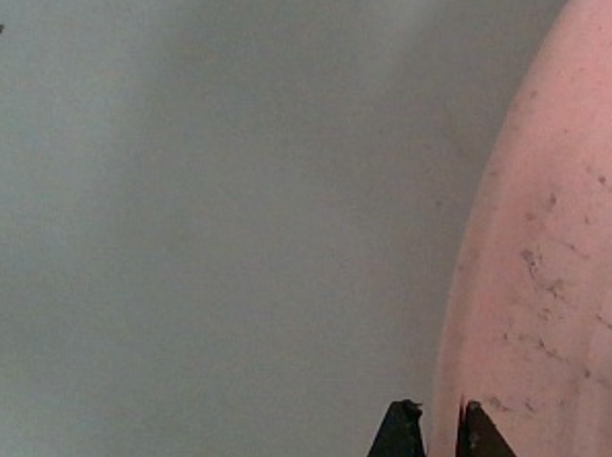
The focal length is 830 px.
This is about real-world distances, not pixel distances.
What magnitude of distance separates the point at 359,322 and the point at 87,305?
0.038m

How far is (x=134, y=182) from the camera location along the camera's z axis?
0.384 feet

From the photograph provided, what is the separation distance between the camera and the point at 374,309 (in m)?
0.118

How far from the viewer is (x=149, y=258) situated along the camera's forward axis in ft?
0.382

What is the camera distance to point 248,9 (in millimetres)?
119

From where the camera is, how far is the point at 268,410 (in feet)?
0.383

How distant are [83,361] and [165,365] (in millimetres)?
11

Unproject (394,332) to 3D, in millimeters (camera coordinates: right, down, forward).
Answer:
(13, 15, 118)

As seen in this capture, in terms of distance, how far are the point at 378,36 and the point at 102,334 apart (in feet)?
0.191

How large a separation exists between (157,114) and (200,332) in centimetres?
3.1

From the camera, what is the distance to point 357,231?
119 millimetres

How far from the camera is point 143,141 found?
0.385ft

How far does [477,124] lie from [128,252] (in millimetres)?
54

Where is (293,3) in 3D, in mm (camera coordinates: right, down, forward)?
(-2, -33, 120)

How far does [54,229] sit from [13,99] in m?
0.019

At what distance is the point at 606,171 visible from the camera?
115 millimetres

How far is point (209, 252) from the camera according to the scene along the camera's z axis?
0.117 metres

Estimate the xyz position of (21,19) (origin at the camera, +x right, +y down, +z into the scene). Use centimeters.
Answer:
(-4.0, -2.9, 11.7)
